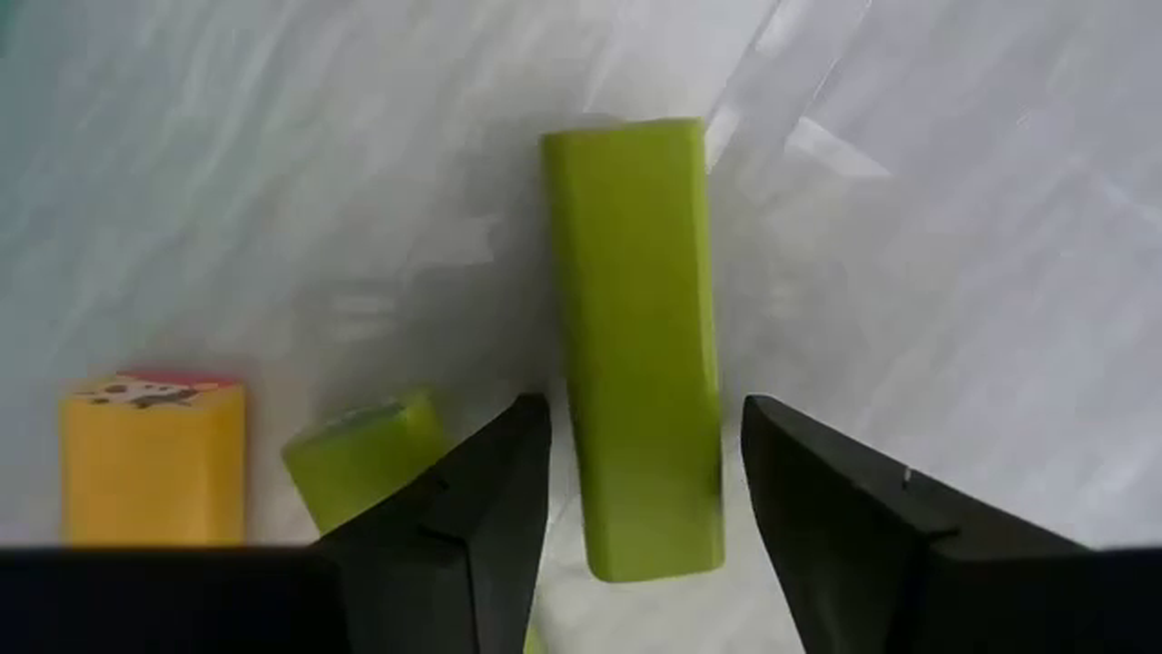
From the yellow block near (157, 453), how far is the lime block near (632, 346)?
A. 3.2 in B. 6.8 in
A.
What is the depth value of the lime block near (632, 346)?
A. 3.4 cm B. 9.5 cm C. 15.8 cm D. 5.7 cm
B.
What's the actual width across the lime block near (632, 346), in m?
0.024 m
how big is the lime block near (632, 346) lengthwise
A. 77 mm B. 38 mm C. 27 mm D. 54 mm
A.
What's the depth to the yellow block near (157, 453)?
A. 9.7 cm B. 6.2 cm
A.
